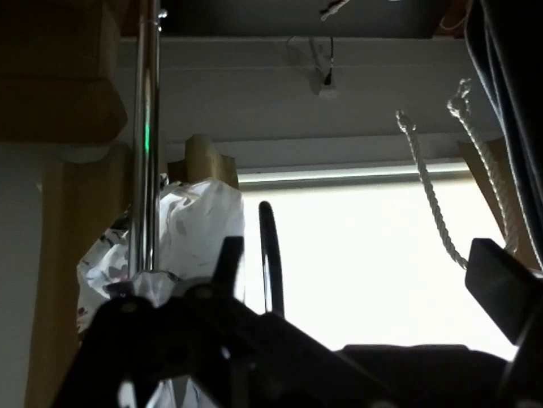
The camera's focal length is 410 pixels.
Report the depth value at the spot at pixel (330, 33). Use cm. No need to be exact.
134 cm

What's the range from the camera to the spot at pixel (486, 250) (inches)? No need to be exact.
6 in

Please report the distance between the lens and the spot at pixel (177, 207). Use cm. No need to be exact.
40 cm

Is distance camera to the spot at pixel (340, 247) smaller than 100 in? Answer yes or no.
yes

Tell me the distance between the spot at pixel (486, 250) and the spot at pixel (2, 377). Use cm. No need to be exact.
135 cm

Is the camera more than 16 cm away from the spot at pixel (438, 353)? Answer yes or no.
no

